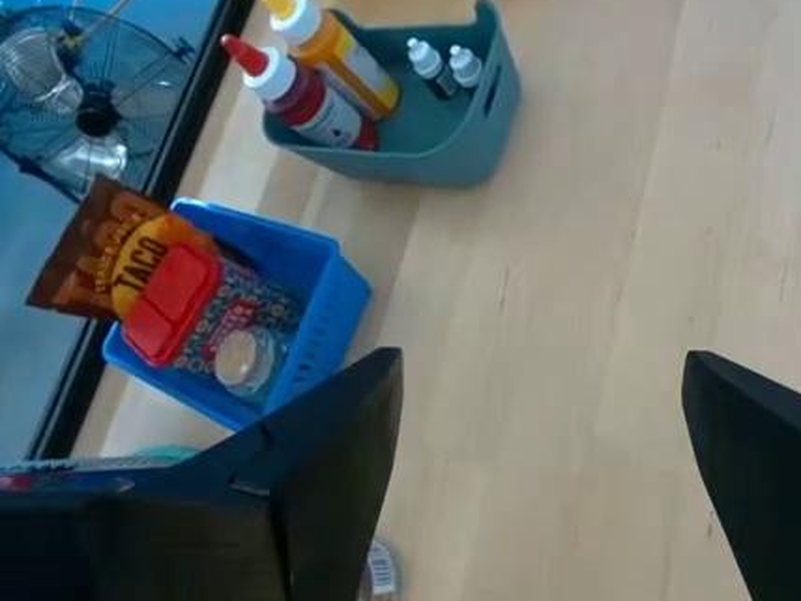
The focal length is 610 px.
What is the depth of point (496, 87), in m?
0.342
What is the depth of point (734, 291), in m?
0.291
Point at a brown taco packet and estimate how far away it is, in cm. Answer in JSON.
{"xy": [77, 281], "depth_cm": 33.1}
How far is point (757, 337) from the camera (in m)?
0.280
